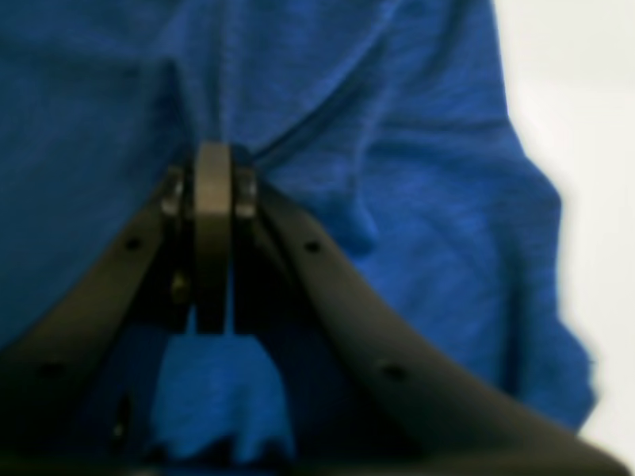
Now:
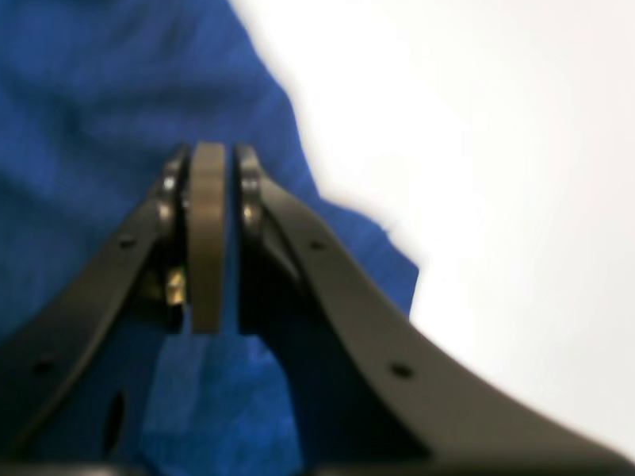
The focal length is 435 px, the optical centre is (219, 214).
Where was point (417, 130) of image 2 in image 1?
[607, 307]
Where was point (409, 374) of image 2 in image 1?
on the gripper
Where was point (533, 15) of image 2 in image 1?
out of view
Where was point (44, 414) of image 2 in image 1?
on the gripper
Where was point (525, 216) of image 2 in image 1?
out of view
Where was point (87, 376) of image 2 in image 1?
on the gripper
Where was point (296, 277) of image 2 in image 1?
on the gripper
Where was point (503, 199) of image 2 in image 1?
out of view
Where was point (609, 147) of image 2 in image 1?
out of view
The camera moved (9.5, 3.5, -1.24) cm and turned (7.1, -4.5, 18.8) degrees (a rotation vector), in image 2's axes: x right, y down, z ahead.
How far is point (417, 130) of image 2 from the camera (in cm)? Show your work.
In image 1: (607, 307)
Lens distortion: small
Corrected for the turn = (607, 307) rotated by (-7.1, 4.5, -18.8) degrees = (700, 223)
Shift in x = 700 − 417 = 283 px
Pixels from centre = 700 − 219 = 481 px
Depth = (focal length × move right − pixels from centre × move ahead) ÷ shift = (435 × 9.5 − 481 × (-1.24)) ÷ 283 = (4132.5 − (-596.44)) ÷ 283 = 4728.94 ÷ 283 = 16.7 cm
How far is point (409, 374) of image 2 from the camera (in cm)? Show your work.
In image 1: it moves with the camera, so can't triangulate
Depth by eye ≈ 5.6 cm
